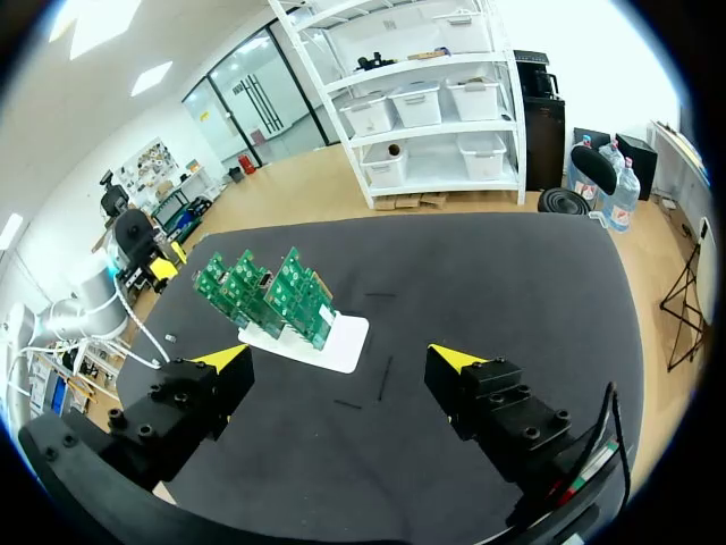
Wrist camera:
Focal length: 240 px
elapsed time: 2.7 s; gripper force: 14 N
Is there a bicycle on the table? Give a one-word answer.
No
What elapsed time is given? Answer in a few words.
2.7 s
What is the distance between the camera and the rack near (343, 344)? No need to be exact.
31 cm
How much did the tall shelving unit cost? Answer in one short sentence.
The photo can't show what the shelving unit cost.
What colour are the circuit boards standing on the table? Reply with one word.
Green
